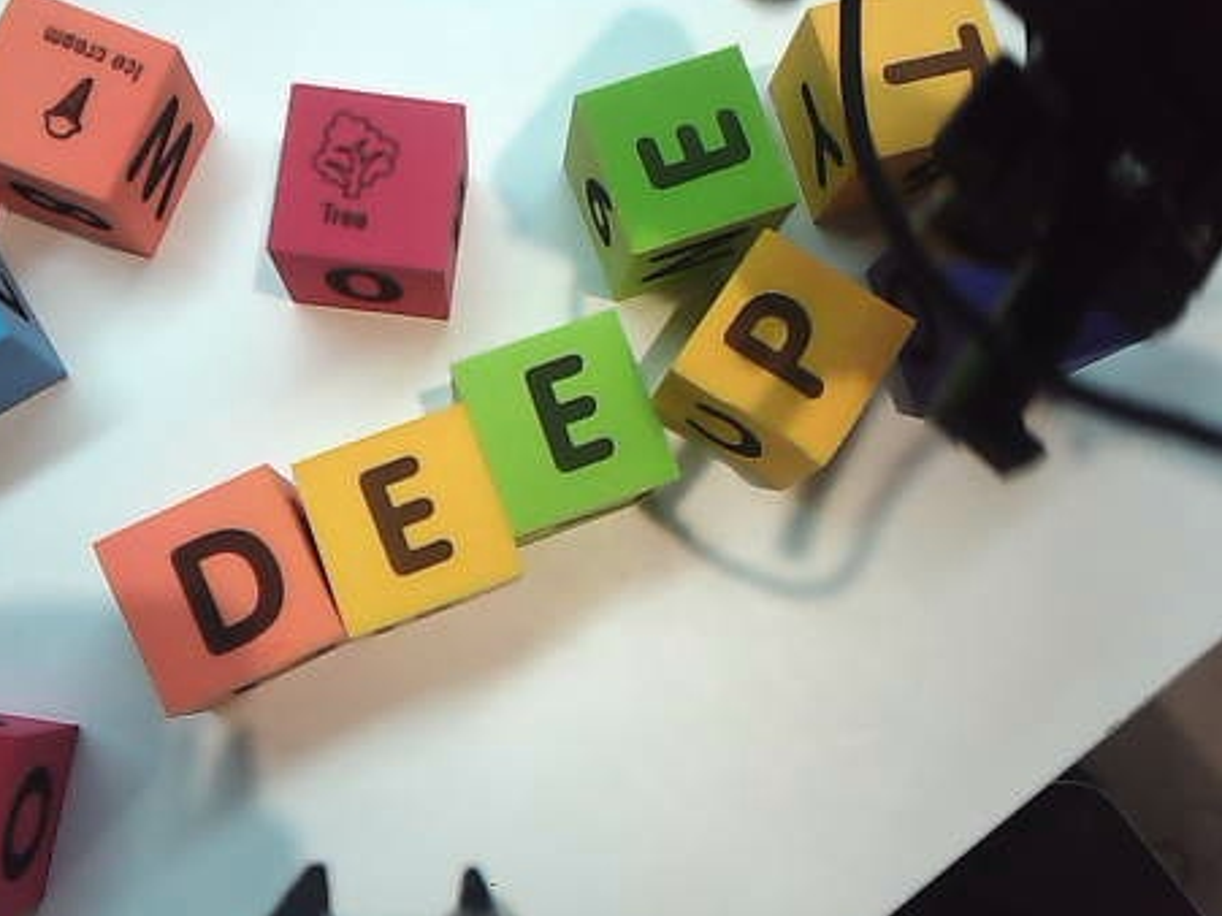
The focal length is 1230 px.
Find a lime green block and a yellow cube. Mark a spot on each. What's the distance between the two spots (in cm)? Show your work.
Lime green block: pixel (564, 421), depth: about 33.6 cm
Yellow cube: pixel (795, 345), depth: about 33.9 cm
Difference across the image: about 6.7 cm
Depth difference = 33.9 - 33.6 = 0.3 cm
Total distance = sqrt(difference across the image^2 + depth difference^2) = sqrt(6.7^2 + 0.3^2) = 6.7 cm
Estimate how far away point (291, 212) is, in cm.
34.4
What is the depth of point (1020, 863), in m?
0.983
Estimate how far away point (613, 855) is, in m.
0.363
